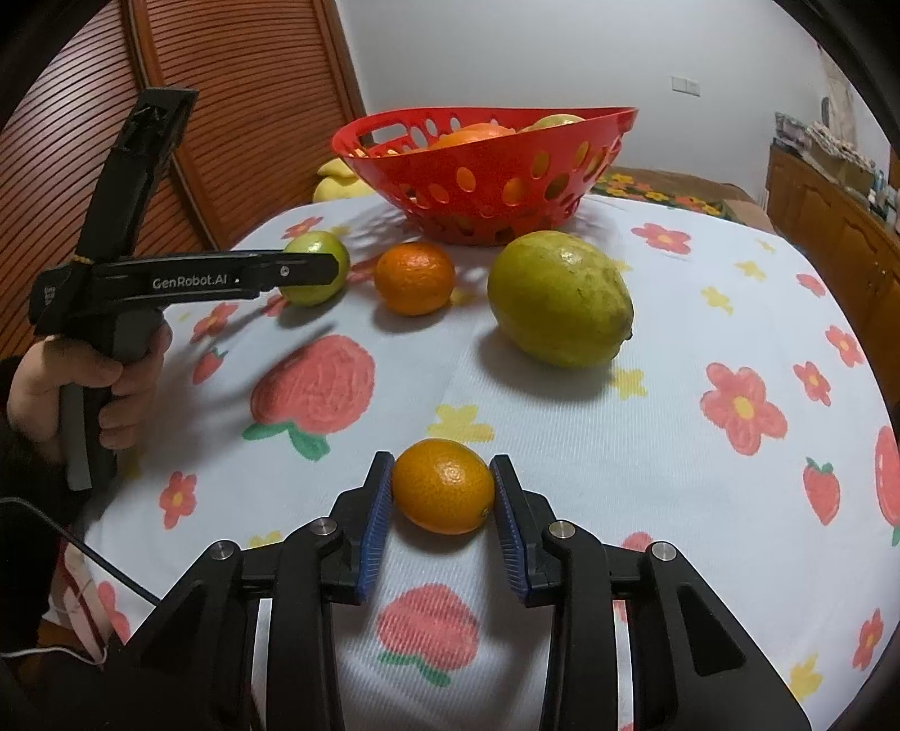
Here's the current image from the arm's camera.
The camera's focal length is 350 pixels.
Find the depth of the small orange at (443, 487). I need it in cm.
10.1
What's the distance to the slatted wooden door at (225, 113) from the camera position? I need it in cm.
55.9
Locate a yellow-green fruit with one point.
(560, 298)
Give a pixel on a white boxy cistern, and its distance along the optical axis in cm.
white boxy cistern not found
